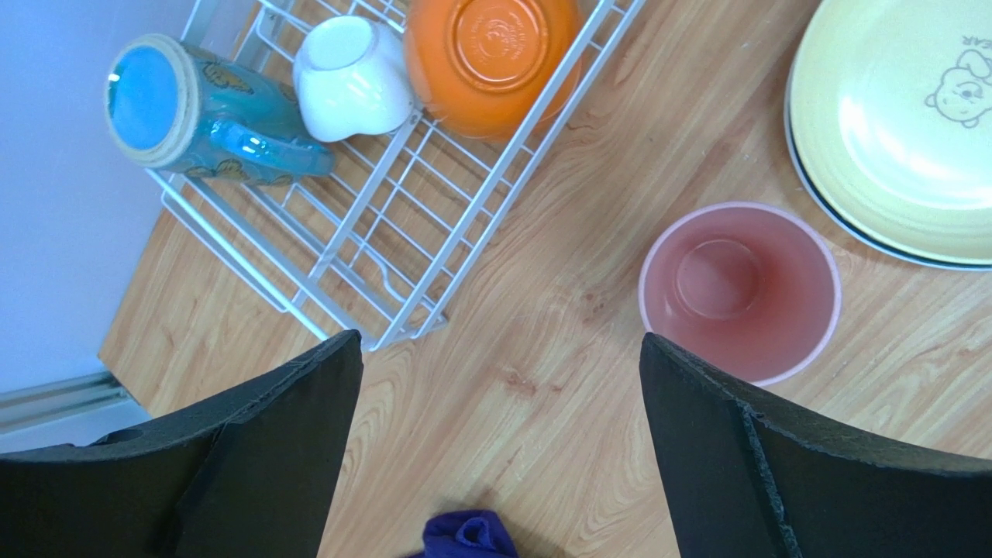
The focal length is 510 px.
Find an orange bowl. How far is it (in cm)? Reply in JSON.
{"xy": [483, 45], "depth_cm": 27.7}
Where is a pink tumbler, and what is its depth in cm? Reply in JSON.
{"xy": [738, 289], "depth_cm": 35.1}
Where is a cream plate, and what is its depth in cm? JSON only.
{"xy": [890, 98], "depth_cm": 30.2}
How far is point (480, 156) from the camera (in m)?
0.409
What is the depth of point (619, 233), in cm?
37.7
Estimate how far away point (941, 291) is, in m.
0.311
